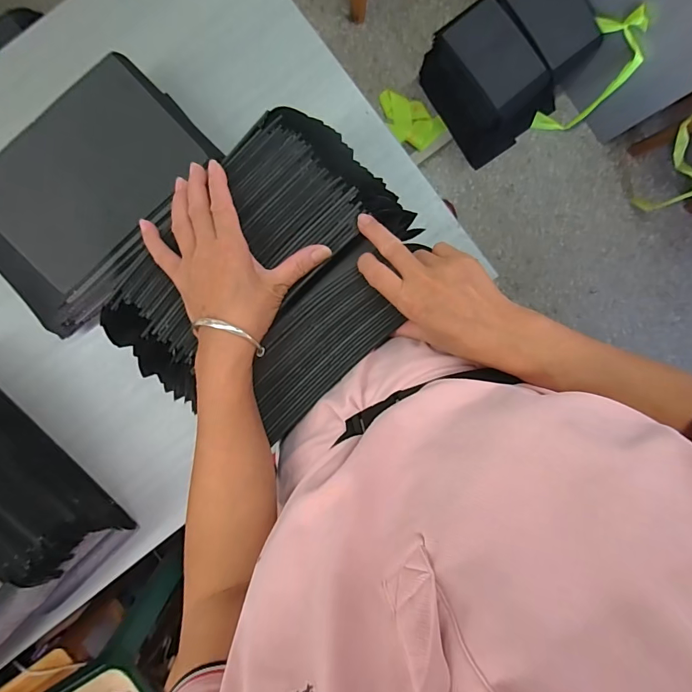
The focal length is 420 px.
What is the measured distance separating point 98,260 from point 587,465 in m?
0.50

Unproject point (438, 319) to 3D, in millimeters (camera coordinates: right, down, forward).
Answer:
(76, -23, 341)

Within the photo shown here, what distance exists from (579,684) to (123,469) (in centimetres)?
56.0

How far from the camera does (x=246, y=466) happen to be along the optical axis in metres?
0.37

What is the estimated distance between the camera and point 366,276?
367 millimetres

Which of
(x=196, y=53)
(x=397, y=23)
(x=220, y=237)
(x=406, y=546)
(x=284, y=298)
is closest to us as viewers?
(x=406, y=546)

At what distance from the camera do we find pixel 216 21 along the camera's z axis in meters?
0.51

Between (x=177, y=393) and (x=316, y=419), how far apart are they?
0.443 ft

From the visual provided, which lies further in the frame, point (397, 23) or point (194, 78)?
point (397, 23)

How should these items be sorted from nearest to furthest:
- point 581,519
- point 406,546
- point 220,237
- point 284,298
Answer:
point 581,519 < point 406,546 < point 220,237 < point 284,298

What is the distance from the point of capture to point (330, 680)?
19.6cm

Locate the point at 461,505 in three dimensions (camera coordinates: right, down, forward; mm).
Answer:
(60, 81, 223)

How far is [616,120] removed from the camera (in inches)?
43.52

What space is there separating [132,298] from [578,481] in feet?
1.25

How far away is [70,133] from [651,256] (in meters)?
1.44

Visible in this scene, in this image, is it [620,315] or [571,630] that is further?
[620,315]

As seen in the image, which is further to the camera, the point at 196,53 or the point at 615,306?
the point at 615,306

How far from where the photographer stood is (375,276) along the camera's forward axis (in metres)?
0.36

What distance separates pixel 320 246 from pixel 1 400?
18.38 inches

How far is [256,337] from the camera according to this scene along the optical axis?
36.5 centimetres

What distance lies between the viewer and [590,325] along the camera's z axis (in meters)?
1.27

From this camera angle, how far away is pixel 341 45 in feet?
3.88

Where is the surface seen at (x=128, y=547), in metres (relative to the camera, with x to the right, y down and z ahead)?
(-0.284, 0.260, 0.584)
